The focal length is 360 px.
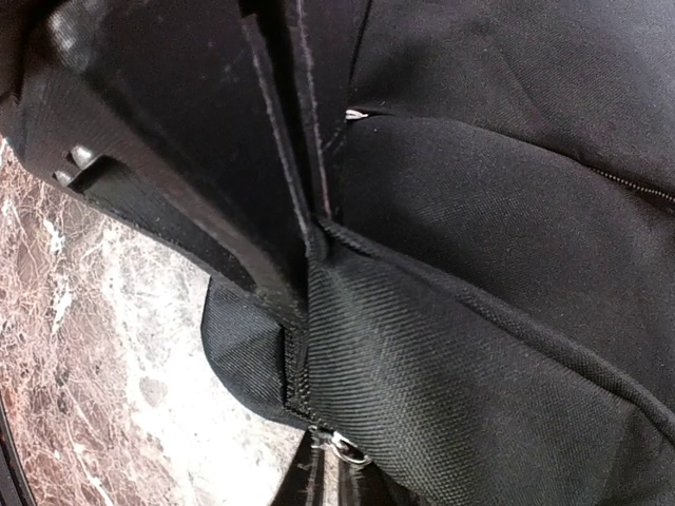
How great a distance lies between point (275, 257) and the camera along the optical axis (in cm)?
5.7

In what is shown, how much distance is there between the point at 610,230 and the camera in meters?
0.096

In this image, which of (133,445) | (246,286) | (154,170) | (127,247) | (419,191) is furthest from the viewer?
(127,247)

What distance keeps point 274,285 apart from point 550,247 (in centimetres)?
8.3

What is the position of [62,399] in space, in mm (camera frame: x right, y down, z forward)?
(-152, 84, 157)

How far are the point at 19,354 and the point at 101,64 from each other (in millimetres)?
241

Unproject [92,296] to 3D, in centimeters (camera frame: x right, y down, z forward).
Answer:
(-13.1, 2.4, 17.1)

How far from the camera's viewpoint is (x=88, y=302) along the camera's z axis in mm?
171

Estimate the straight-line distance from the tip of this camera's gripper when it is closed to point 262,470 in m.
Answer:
0.078

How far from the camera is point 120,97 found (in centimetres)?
2.5

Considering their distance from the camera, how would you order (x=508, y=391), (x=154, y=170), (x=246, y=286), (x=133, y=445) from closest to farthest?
(x=154, y=170)
(x=508, y=391)
(x=246, y=286)
(x=133, y=445)

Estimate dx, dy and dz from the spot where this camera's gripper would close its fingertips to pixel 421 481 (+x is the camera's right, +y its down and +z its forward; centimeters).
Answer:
(1.7, -1.0, -3.7)

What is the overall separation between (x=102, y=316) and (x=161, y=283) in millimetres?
42

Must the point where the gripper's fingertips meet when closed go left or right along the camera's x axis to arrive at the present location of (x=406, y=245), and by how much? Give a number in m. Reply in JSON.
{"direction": "right", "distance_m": 0.022}

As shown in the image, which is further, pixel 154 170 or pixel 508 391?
pixel 508 391

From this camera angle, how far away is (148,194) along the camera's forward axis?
6.7cm

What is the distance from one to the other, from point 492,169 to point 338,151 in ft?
0.211

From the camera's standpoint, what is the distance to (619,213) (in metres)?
0.098

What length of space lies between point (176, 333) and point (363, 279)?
0.133m

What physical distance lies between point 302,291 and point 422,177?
0.188 ft

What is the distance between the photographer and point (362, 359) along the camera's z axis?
0.200 ft

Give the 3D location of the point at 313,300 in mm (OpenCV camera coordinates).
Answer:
(-3, 9, 67)

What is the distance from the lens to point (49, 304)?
0.563 ft

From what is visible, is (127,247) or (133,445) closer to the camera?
(133,445)

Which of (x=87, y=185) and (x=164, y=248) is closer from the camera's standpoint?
(x=87, y=185)

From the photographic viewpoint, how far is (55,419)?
154 millimetres

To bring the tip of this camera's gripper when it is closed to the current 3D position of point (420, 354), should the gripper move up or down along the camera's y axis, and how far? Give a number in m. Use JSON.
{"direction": "up", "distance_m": 0.035}
